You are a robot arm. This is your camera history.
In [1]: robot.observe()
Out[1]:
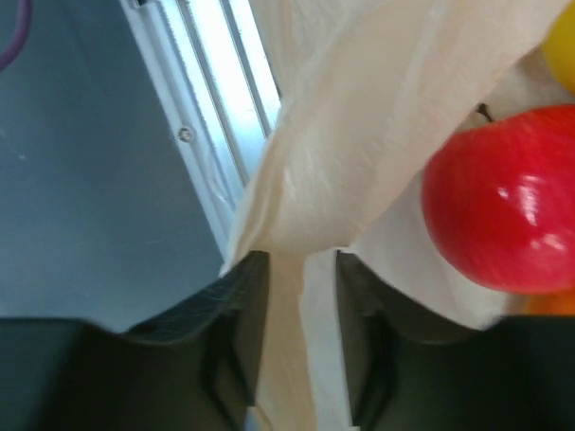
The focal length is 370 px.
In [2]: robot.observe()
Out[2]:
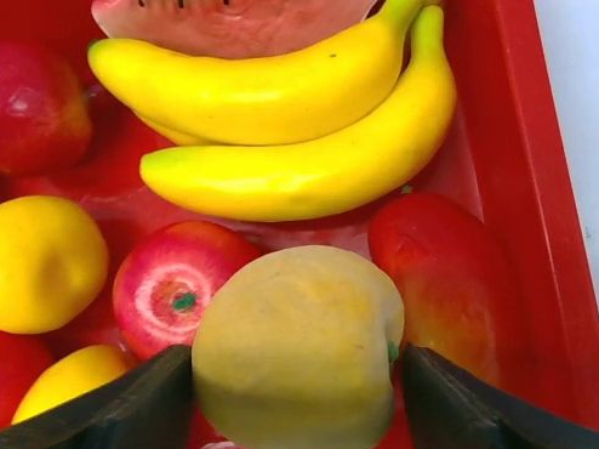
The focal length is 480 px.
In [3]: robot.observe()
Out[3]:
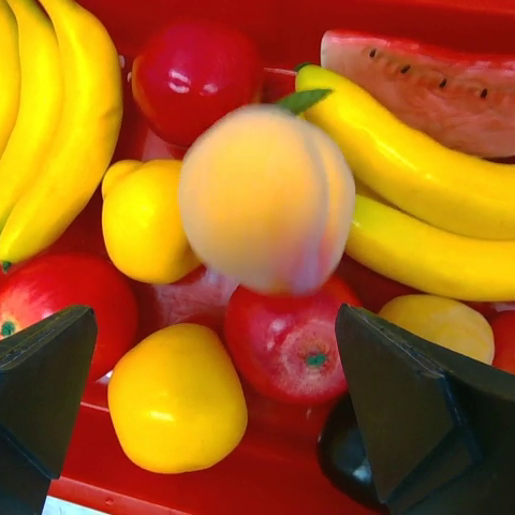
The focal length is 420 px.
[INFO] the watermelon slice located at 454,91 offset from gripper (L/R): 13 centimetres to the right
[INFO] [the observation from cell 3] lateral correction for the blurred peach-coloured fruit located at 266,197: right
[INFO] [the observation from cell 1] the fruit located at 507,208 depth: 14 centimetres
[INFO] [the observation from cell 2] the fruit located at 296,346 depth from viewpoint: 12 centimetres
